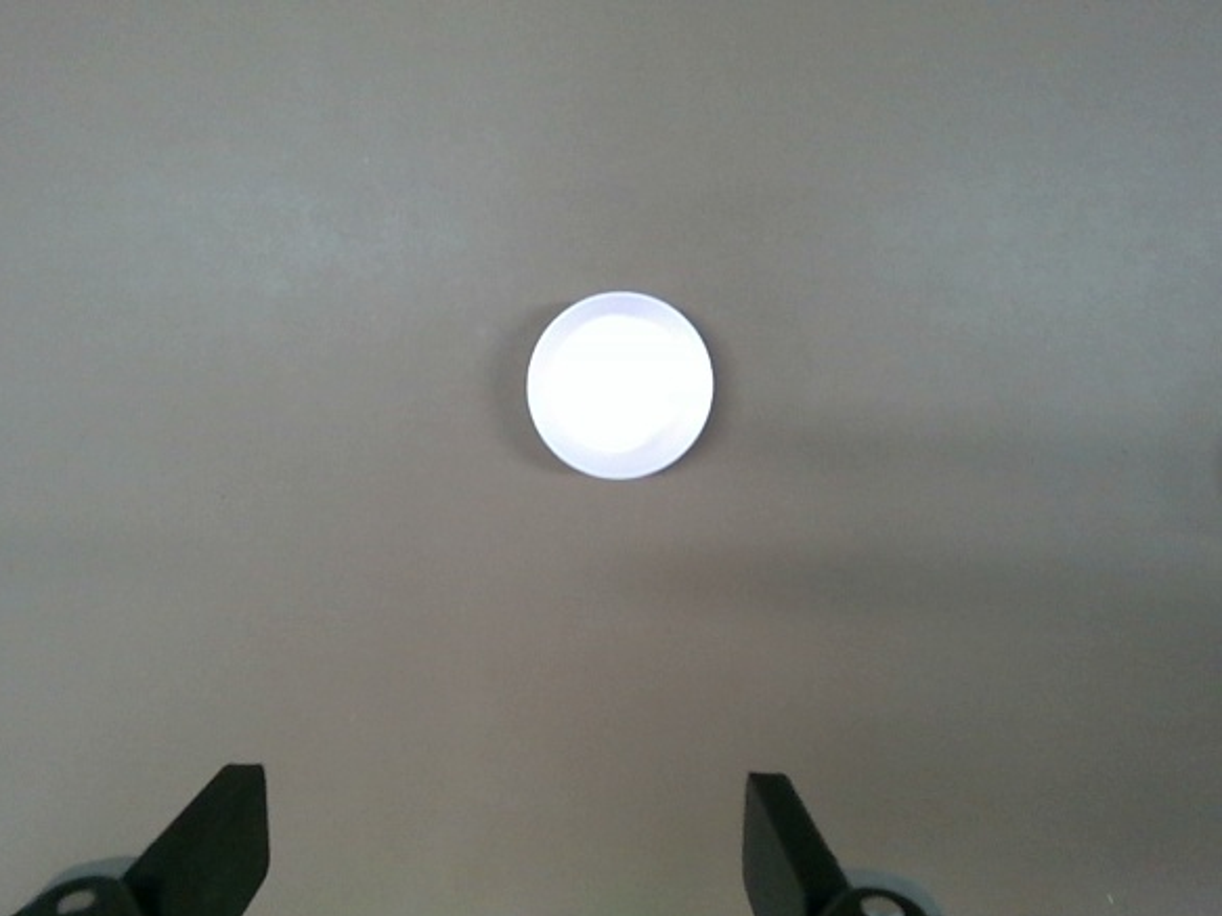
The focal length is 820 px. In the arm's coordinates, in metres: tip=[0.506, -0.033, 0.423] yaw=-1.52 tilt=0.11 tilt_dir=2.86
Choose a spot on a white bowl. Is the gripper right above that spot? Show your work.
White bowl: at (619, 386)
Where the gripper would land: (563, 487)
Error right in the picture: about 0.041 m
Error up in the picture: about 0.071 m
Picture right, in the arm's axes = (cos(yaw), sin(yaw)) = (cos(-1.52), sin(-1.52)) = (0.051, -0.999)
Picture up, in the arm's axes = (-sin(yaw), cos(yaw)) = (0.999, 0.051)
Move = error right * picture right + error up * picture up = 0.041 * (0.051, -0.999) + 0.071 * (0.999, 0.051) = (0.073, -0.037) m
New position = tip + move = (0.506, -0.033) + (0.073, -0.037) = (0.579, -0.070) m
Distance to move = sqrt(0.073^2 + (-0.037)^2) = 0.082 m
Lined up (within 0.02 m)? 0.082 >= 0.02, so no
